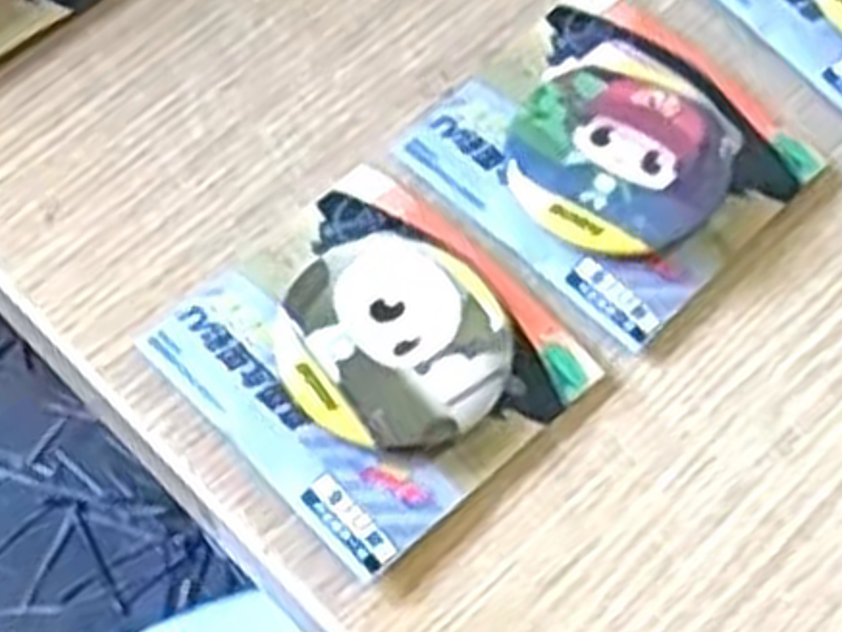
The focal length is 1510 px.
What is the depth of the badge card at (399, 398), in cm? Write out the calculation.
Edges: (221, 272), (455, 512)
Physical span ≈ 8.3 cm
Apparent span = √((455 - 221)² + (512 - 272)²) = 335 px
Depth = focal length · physical span / apparent span = 1510 · 8.3 / 335 = 37.4 cm
